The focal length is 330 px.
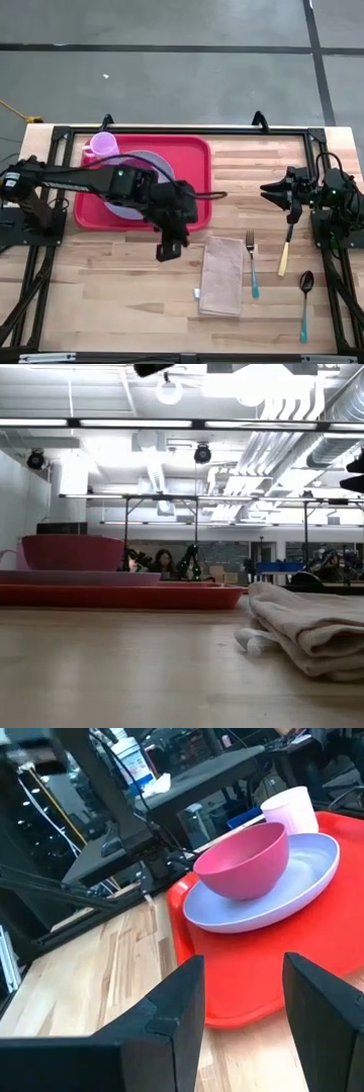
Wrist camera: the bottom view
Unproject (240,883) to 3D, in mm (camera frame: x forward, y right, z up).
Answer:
(439, 81, 35)

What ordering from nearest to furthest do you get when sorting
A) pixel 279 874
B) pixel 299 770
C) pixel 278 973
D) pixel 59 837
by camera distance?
1. pixel 278 973
2. pixel 279 874
3. pixel 299 770
4. pixel 59 837

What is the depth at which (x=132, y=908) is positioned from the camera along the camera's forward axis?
75.9 centimetres

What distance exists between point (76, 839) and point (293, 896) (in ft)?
11.385

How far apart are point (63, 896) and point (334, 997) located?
2.542 ft

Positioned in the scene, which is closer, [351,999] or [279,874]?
[351,999]

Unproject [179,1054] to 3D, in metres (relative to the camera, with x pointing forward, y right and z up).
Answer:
(0.064, 0.000, -0.028)

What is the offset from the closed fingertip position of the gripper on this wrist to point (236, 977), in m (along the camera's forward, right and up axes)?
(0.268, 0.044, -0.059)

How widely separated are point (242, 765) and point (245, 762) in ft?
0.054

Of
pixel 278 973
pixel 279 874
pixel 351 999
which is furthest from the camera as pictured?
pixel 279 874

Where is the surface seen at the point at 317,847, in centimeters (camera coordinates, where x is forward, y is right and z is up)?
(49.3, 21.3, 9.7)

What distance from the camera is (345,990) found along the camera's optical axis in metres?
0.072

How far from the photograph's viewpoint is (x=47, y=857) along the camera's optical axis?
11.748 ft

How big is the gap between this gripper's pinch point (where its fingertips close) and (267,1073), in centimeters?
19.8

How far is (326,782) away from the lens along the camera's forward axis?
134.42 inches

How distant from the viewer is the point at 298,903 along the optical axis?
1.286 ft

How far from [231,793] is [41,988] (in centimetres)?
345.5

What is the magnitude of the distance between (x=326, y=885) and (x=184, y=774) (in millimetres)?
1091

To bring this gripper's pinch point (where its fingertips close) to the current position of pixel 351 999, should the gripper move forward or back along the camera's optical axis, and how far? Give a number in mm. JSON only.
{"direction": "back", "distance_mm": 40}

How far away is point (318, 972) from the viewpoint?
0.083 metres

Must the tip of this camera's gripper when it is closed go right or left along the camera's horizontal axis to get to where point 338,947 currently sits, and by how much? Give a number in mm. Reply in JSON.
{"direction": "right", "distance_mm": 144}

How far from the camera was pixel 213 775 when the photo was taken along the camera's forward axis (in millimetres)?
1028

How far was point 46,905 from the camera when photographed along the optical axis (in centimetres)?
87.9

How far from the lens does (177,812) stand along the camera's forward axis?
1.061m

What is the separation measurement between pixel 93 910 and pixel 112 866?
0.311m

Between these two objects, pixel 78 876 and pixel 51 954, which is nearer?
pixel 51 954
